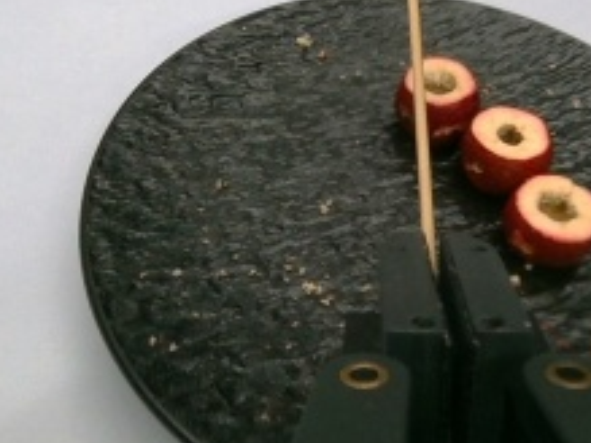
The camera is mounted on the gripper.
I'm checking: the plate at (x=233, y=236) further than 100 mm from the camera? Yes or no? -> yes
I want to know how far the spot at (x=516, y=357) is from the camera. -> 72 mm
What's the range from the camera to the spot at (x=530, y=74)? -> 224 mm
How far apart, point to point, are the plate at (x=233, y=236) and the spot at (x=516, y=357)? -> 118 mm
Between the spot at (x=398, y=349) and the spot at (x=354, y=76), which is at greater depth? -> the spot at (x=354, y=76)
